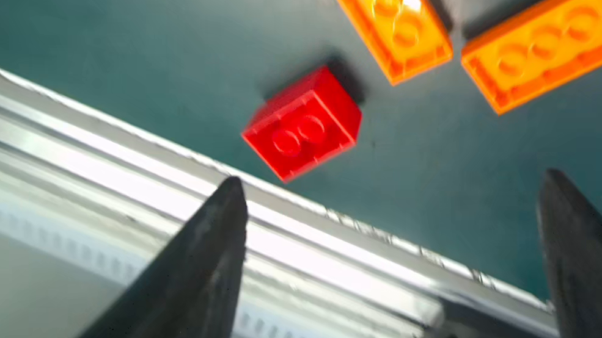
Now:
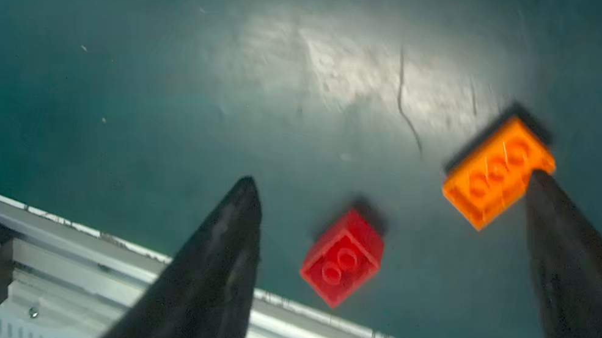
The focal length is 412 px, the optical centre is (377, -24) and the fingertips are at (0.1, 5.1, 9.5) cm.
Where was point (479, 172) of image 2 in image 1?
[516, 43]
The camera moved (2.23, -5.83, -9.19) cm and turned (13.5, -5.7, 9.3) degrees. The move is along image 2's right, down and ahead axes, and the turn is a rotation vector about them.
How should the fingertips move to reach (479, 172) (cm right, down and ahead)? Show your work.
In image 1: (516, 43)
Lens distortion: small
Corrected for the turn = (516, 43) rotated by (-13.5, 5.7, -9.3) degrees = (593, 123)
Disparity in x = 593 - 479 = 114 px
Pixels from centre = 593 - 377 = 216 px
Depth = (focal length × move right - pixels from centre × move ahead) / disparity = (412 × 2.23 - 216 × (-9.19)) / 114 = (918.76 - (-1985.04)) / 114 = 2903.8 / 114 = 25.5 cm
Right of the camera ≈ 6.3 cm
Down from the camera ≈ 11.3 cm
Offset = (right, down, depth) - fingertips = (6.3, 11.3, 25.5) - (0.1, 5.1, 9.5) = (6.2, 6.2, 16.0) cm
Would closing now pinch that exact spot? no
